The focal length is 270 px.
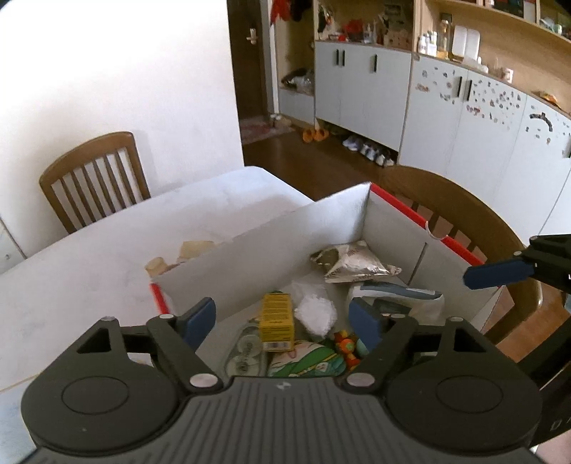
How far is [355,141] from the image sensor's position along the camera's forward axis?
228.6 cm

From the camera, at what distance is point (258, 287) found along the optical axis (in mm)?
316

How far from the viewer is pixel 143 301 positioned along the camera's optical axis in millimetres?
333

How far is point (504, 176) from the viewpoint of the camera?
3.993ft

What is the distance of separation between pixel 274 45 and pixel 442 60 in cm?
186.4

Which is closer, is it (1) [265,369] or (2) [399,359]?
(2) [399,359]

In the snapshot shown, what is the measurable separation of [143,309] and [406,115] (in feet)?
6.528

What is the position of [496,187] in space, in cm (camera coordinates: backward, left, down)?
(-130.5, -138.7, -33.2)

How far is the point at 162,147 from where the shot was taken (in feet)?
3.593

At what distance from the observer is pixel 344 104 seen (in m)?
2.093

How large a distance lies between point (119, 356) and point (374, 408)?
7.0cm

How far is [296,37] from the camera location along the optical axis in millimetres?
2358

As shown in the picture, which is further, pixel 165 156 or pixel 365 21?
pixel 365 21

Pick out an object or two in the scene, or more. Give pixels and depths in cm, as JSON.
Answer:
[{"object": "yellow carton", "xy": [277, 321], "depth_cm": 24.2}]

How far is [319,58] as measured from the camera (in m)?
2.013

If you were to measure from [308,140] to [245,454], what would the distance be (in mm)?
2652

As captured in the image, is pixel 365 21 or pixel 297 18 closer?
pixel 365 21

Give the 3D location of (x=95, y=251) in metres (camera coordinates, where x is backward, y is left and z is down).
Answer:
(-0.407, 0.346, 0.023)
